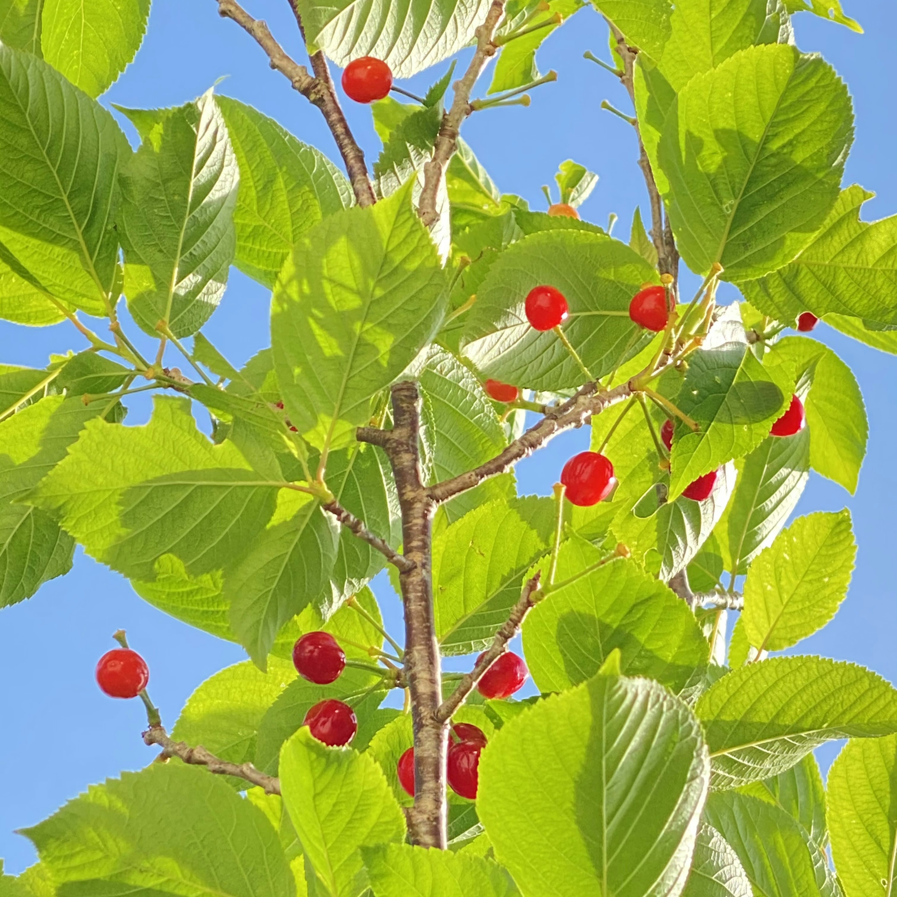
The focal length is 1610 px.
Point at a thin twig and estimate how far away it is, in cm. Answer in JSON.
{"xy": [493, 649], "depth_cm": 51.1}
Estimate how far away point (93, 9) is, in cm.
73.0
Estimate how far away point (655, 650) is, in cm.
52.7
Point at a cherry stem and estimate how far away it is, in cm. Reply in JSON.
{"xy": [557, 529], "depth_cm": 53.5}
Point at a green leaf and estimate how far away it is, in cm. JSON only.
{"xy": [353, 313], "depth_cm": 52.7}
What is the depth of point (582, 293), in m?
0.650
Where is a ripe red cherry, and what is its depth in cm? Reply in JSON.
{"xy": [588, 478], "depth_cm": 61.3}
